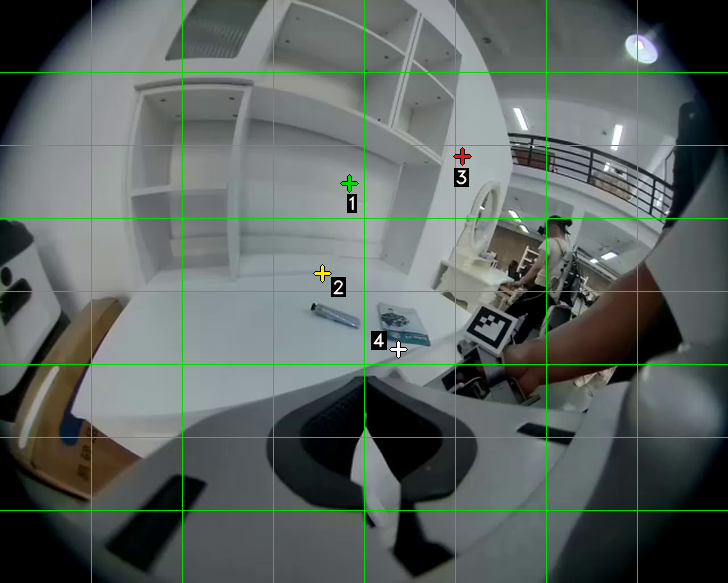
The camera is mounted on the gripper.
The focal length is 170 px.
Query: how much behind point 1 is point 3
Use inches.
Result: 9.8
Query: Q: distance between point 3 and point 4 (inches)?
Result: 54.4
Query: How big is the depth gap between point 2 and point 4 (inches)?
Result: 9.6
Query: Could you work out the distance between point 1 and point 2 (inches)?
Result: 17.0
